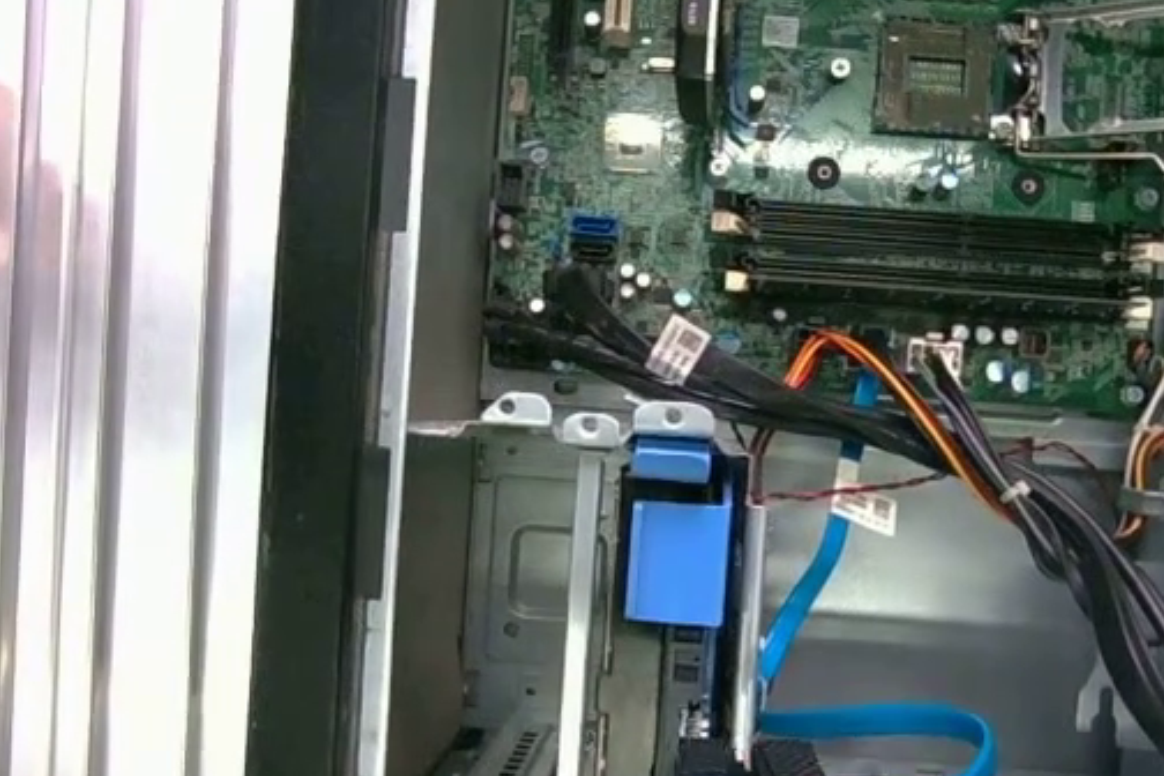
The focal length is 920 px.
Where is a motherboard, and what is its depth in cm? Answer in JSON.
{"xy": [777, 65], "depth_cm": 33.6}
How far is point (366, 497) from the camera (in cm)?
18.7
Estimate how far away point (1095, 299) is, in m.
0.30
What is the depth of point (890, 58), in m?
0.33
